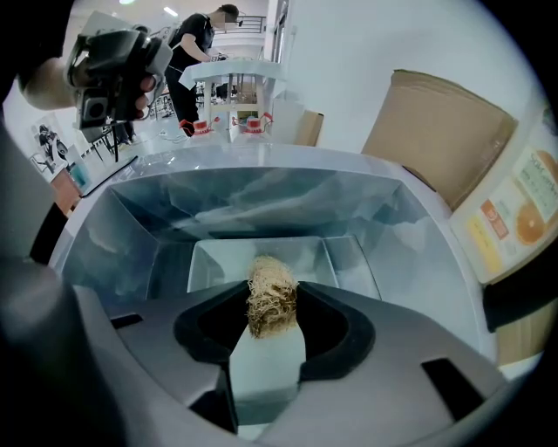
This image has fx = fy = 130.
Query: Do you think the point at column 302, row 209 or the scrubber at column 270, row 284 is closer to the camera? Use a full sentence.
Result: Of the point at column 302, row 209 and the scrubber at column 270, row 284, the lower depth value goes to the scrubber at column 270, row 284.
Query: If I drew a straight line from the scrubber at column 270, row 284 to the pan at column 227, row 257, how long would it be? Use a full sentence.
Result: The real-world distance between the scrubber at column 270, row 284 and the pan at column 227, row 257 is approximately 0.087 m.
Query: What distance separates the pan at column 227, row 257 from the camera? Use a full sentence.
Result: Relative to the camera, the pan at column 227, row 257 sits at a depth of 0.151 m.
